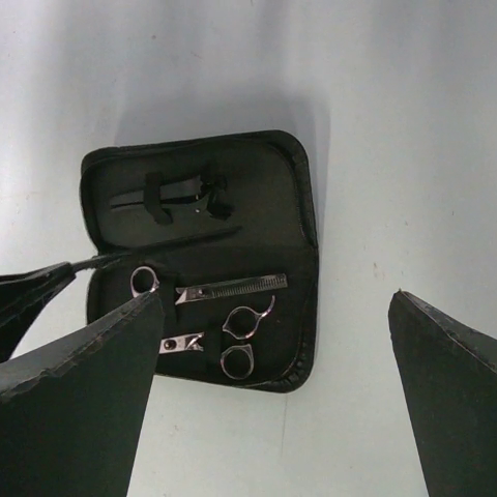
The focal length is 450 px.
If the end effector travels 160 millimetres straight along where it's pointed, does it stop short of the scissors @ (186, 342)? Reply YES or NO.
NO
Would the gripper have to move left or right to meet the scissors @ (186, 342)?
left
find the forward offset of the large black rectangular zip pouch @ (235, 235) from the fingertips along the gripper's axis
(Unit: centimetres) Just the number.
15
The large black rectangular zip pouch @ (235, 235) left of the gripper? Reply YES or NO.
YES
